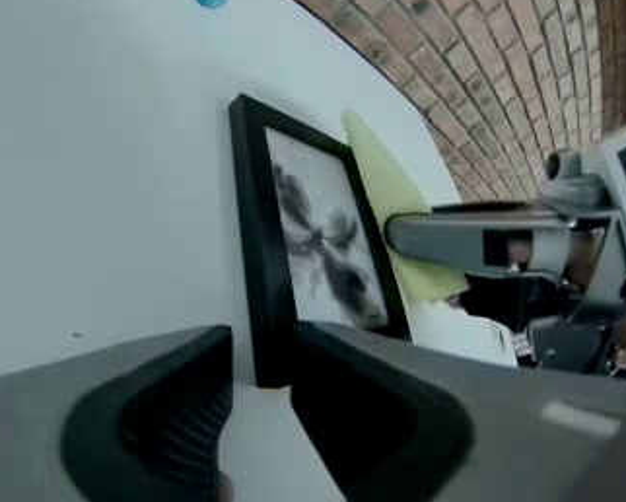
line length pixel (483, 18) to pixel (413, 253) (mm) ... 596
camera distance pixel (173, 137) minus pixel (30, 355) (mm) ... 61
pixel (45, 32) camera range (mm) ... 78
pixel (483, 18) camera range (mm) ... 447
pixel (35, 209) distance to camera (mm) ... 70
